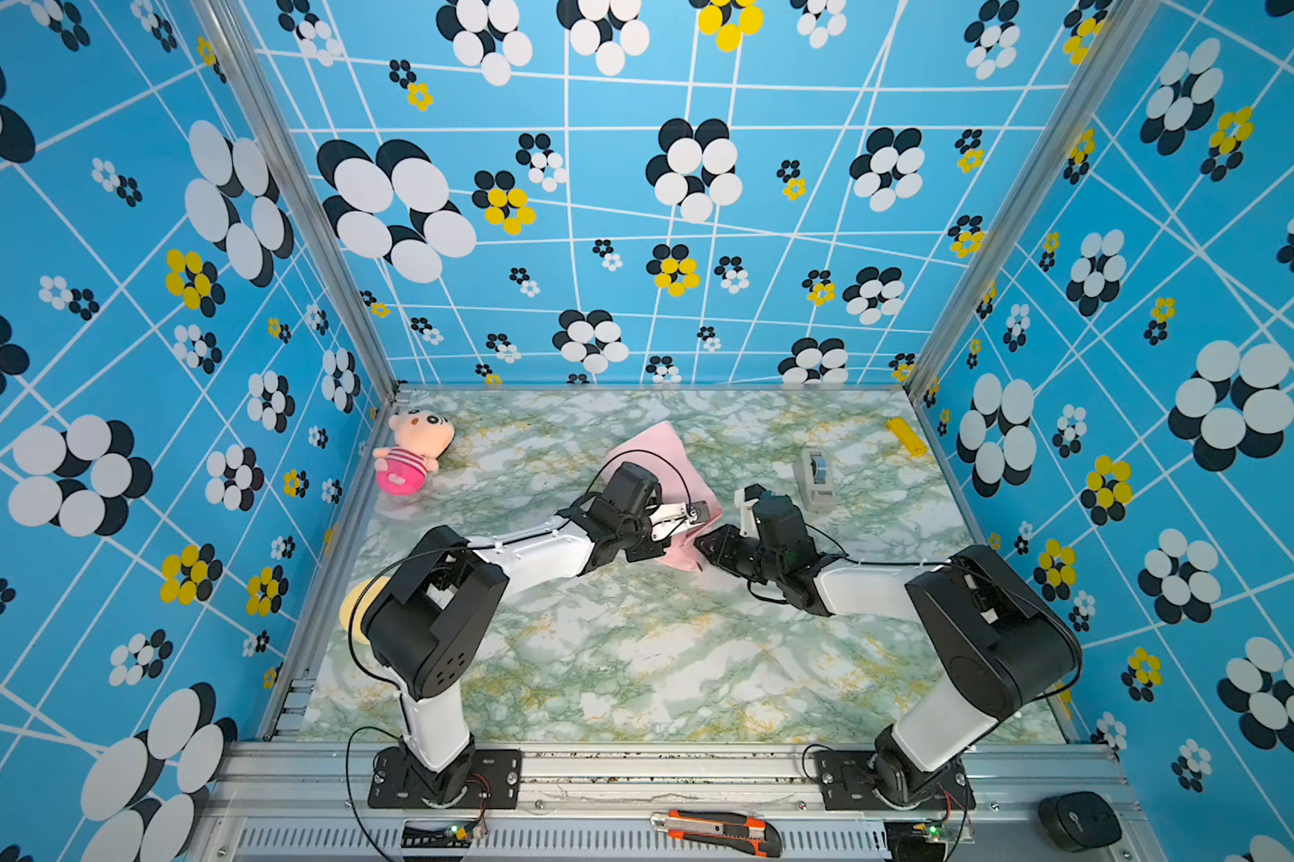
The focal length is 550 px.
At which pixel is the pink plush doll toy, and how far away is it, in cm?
(421, 437), 105.2 cm
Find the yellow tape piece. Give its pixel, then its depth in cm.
(899, 426), 114.9 cm
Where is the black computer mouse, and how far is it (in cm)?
(1076, 822), 69.4 cm
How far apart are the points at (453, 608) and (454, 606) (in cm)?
0.2
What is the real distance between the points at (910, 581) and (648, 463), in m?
0.357
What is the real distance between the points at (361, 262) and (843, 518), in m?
1.018
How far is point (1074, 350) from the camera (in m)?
0.840
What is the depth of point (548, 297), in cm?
110.0
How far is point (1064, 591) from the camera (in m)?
0.855
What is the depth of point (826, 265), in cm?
104.4
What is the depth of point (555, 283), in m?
1.076
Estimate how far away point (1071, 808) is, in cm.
70.6
